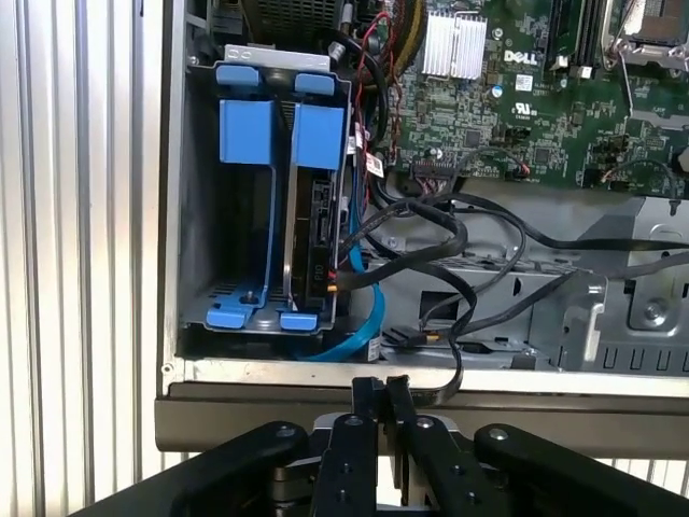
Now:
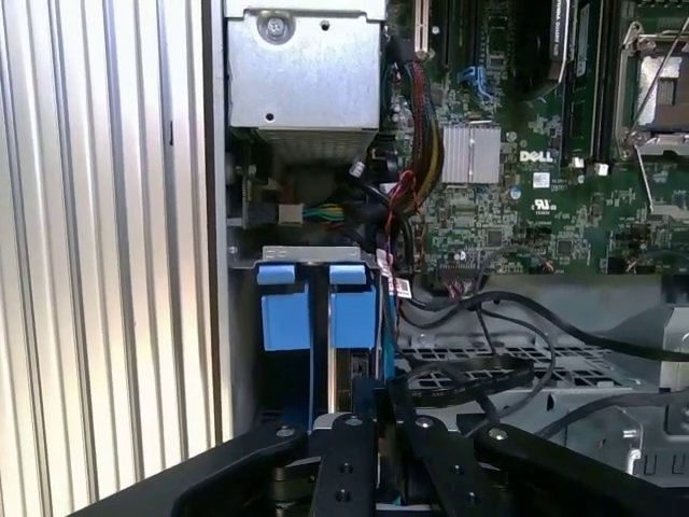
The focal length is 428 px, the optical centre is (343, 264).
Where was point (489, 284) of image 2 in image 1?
[464, 190]
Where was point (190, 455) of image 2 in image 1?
[142, 346]
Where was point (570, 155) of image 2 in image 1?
[554, 56]
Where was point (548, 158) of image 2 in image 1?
[532, 61]
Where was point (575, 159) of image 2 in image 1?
[559, 58]
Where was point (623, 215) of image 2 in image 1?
[602, 129]
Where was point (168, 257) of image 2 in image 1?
[131, 132]
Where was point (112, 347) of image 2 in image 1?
[64, 224]
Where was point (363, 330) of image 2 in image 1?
[327, 150]
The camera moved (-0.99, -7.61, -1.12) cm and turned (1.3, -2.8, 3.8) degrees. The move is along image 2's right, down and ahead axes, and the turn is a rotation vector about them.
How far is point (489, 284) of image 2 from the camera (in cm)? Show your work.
In image 1: (464, 190)
Lens distortion: small
Corrected for the turn = (464, 190) rotated by (-1.3, 2.8, -3.8) degrees = (481, 190)
Parallax in y = 190 - 284 = -94 px
Pixels from centre = 190 - 264 = -74 px
Depth = (focal length · move down - pixels from centre · move ahead) / parallax = (428 · (-7.61) - (-74) · (-1.12)) / (-94) = (-3257.08 - 82.88) / (-94) = -3339.96 / (-94) = 35.5 cm
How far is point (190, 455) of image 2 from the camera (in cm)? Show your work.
In image 1: (142, 346)
Lens distortion: small
Corrected for the turn = (142, 346) rotated by (-1.3, 2.8, -3.8) degrees = (172, 367)
Parallax in y = 367 - 455 = -88 px
Pixels from centre = 367 - 264 = 103 px
Depth = (focal length · move down - pixels from centre · move ahead) / parallax = (428 · (-7.61) - 103 · (-1.12)) / (-88) = (-3257.08 - (-115.36)) / (-88) = -3141.72 / (-88) = 35.7 cm
